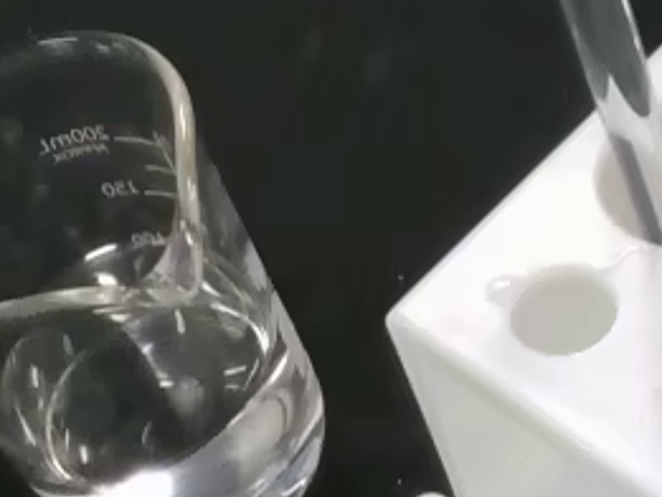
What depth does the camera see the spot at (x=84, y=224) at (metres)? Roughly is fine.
It's about 0.33 metres away.
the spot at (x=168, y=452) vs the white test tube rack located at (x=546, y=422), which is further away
The farther one is the spot at (x=168, y=452).
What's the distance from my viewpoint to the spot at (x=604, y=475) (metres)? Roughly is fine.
Somewhere near 0.22 metres.
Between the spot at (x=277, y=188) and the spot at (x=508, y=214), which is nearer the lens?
The closer one is the spot at (x=508, y=214).
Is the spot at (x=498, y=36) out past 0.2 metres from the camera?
yes
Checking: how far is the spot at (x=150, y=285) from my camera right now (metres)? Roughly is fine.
Its depth is about 0.26 metres.
